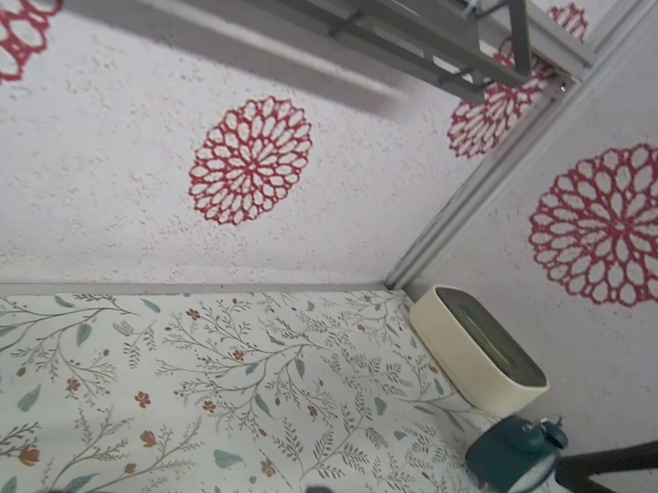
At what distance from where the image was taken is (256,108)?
1.505ft

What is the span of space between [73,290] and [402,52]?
16.11 inches

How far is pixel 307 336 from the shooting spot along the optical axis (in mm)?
603

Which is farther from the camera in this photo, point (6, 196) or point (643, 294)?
point (643, 294)

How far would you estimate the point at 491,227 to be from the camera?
0.867m

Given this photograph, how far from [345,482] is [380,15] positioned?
0.409m

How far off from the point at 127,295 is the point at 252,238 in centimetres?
19.5

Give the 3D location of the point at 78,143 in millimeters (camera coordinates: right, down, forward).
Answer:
(-230, -93, 343)

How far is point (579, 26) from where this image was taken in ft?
2.319

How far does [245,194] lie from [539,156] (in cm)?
52.3

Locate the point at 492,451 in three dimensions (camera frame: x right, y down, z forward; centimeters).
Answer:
(18.9, 23.9, 57.8)

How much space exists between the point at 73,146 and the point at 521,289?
745 millimetres

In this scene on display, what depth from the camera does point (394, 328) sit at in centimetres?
75.9

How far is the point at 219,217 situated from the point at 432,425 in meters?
0.395

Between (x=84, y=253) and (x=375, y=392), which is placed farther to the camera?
(x=375, y=392)

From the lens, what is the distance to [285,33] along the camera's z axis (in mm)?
427

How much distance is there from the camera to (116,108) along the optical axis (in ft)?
1.148

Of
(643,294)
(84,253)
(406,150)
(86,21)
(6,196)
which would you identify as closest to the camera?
(86,21)

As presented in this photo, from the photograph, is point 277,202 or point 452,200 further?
point 452,200

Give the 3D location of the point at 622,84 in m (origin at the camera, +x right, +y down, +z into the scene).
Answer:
(0.387, -0.209, 0.752)

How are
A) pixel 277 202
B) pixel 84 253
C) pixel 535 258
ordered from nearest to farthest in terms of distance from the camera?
1. pixel 84 253
2. pixel 277 202
3. pixel 535 258

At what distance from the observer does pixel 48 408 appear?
305 millimetres

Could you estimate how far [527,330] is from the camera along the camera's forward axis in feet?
2.677
